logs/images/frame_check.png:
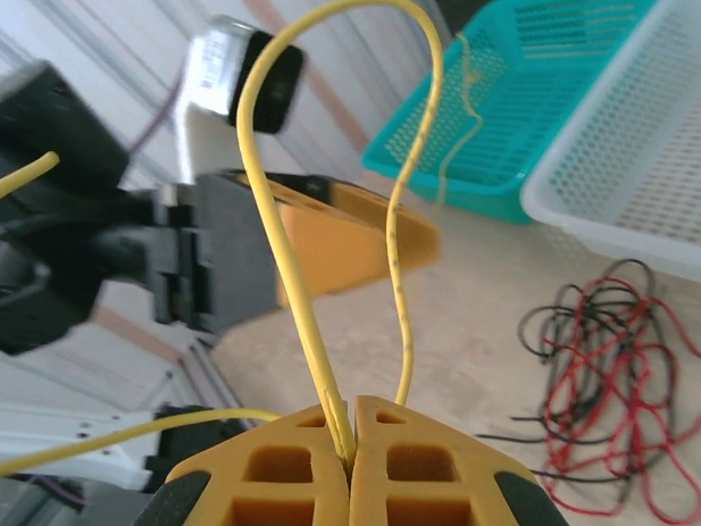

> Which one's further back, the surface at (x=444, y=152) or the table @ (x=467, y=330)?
The surface at (x=444, y=152), I'd say.
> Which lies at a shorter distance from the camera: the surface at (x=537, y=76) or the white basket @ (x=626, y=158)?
The white basket @ (x=626, y=158) is nearer the lens.
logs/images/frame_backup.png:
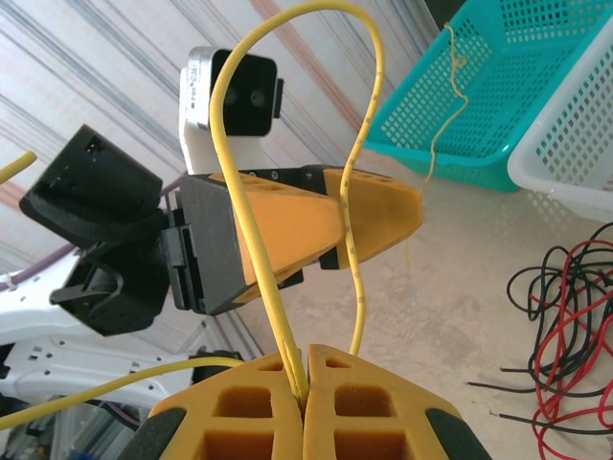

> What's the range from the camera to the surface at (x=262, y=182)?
The depth is 15.6 centimetres.
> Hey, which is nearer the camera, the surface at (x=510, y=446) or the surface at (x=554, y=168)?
That would be the surface at (x=510, y=446).
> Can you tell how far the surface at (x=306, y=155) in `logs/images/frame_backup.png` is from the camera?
Roughly 80.9 centimetres from the viewpoint.
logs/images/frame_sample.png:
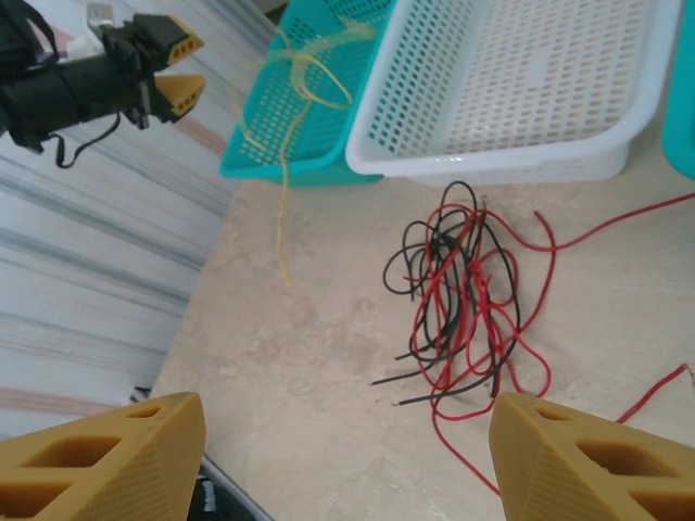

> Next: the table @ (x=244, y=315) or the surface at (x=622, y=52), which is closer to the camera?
the surface at (x=622, y=52)
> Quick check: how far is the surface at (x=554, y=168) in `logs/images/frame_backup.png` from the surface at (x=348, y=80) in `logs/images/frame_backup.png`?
Around 49.7 centimetres.
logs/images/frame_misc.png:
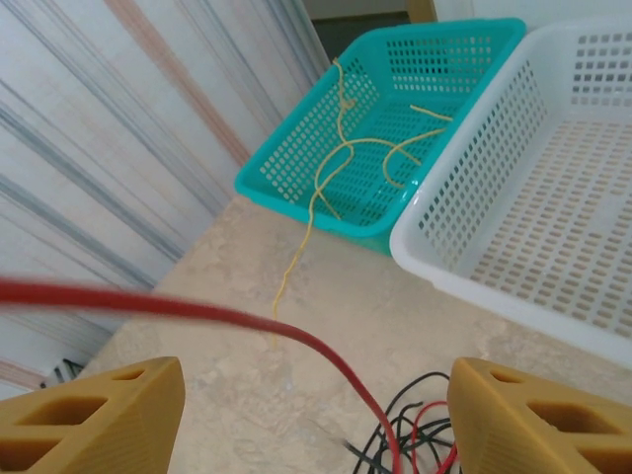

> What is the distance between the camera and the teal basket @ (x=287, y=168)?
It's roughly 58.1 centimetres from the lens.
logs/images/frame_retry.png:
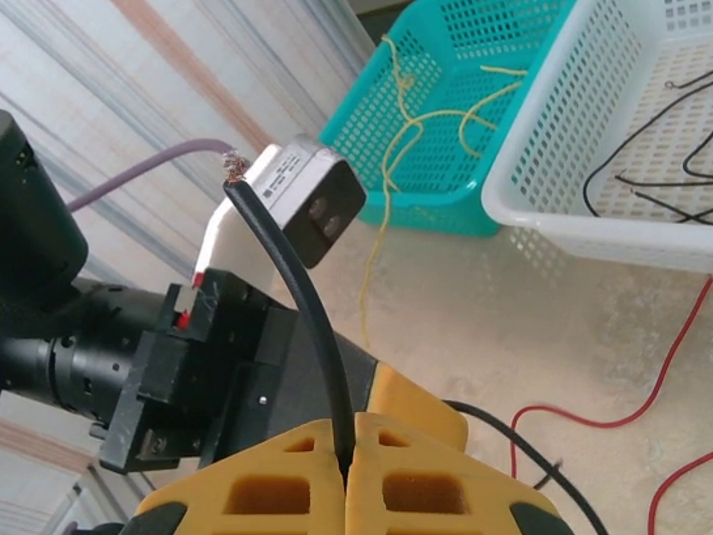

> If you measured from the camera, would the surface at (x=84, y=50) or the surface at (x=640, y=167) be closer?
The surface at (x=640, y=167) is the nearer one.
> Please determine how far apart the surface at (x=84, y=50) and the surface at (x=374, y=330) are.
Around 49.2 centimetres.
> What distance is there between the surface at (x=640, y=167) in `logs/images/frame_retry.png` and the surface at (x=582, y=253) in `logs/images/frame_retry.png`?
Roughly 10.7 centimetres in a straight line.
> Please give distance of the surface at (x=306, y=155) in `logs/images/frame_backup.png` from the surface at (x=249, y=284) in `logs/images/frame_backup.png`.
~69.6 centimetres
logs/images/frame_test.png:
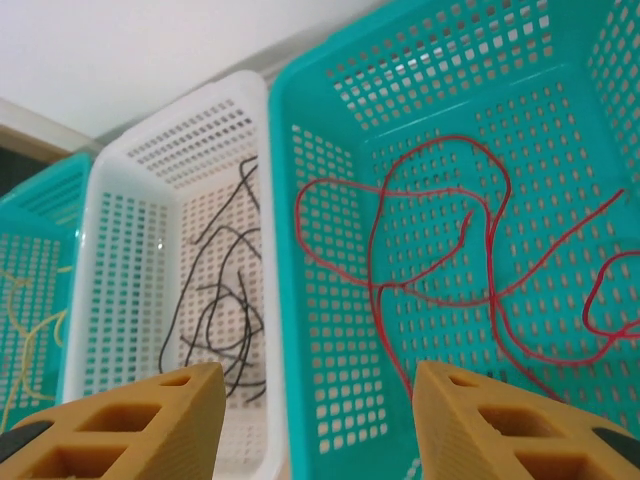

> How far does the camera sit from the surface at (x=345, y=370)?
Somewhere near 29.4 centimetres.
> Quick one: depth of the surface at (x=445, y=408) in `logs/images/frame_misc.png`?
Maybe 35.3 centimetres.
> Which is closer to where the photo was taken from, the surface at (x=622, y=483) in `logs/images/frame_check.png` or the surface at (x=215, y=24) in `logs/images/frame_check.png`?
The surface at (x=215, y=24) in `logs/images/frame_check.png`.
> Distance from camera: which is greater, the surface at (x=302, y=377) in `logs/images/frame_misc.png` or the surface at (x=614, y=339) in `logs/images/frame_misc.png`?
The surface at (x=302, y=377) in `logs/images/frame_misc.png` is the more distant one.
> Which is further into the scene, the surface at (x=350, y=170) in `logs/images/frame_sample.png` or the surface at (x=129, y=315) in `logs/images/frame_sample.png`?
The surface at (x=129, y=315) in `logs/images/frame_sample.png` is deeper.
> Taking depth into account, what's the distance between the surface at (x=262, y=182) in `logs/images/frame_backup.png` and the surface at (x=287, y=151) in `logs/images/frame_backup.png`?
My estimate is 64.6 centimetres.
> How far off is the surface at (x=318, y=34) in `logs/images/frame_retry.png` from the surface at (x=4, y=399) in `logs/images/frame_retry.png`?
Just about 69.4 centimetres.
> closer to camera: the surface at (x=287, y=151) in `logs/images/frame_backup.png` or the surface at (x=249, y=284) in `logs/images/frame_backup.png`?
Going with the surface at (x=249, y=284) in `logs/images/frame_backup.png`.
